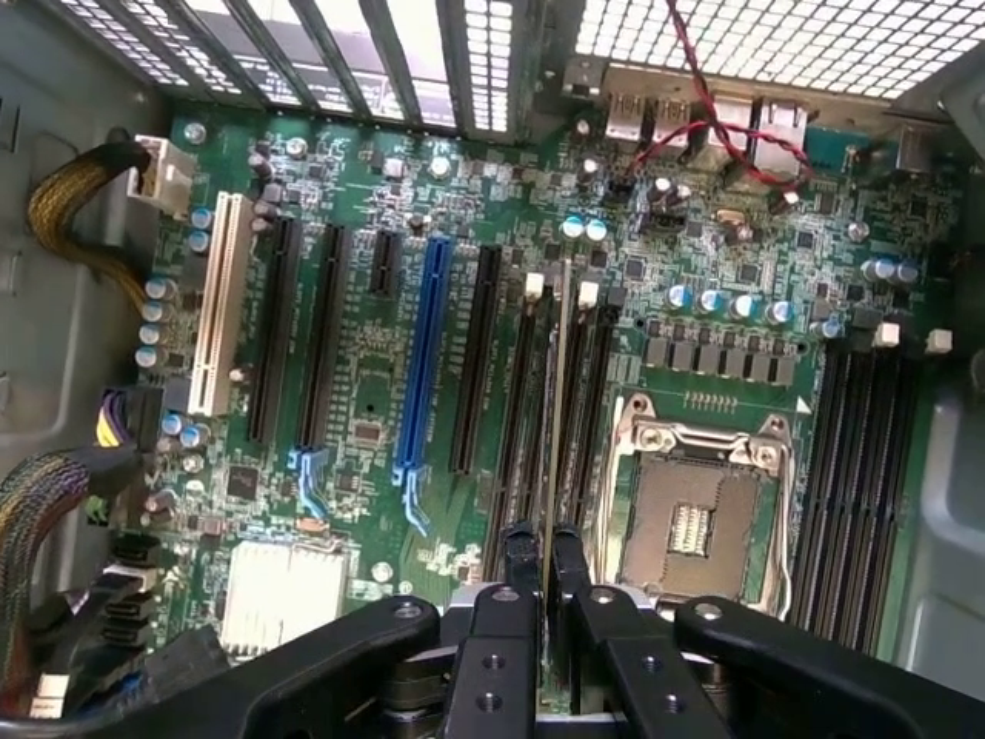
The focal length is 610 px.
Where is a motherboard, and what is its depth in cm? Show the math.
Location: (370, 402)
Endpoints: (142, 381), (822, 389)
Span in pixels = √((822 − 142)² + (389 − 381)²) = 680 px
True span ≈ 27.7 cm
Depth = focal length × true span / span in pixels = 610 × 27.7 / 680 = 24.8 cm
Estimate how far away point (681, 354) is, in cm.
24.0
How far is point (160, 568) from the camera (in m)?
0.25
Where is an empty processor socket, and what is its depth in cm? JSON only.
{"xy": [691, 524], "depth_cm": 24.4}
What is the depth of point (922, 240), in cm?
24.5
